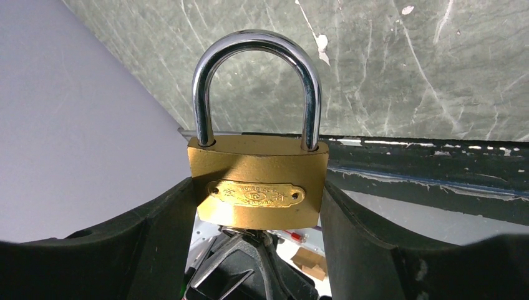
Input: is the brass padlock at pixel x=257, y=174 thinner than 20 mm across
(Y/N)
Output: N.
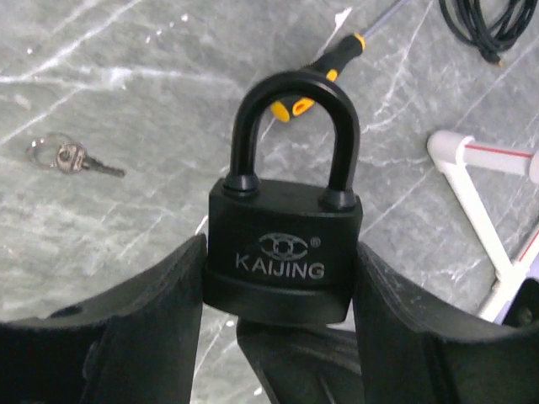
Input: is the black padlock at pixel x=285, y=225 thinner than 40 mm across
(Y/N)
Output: N.
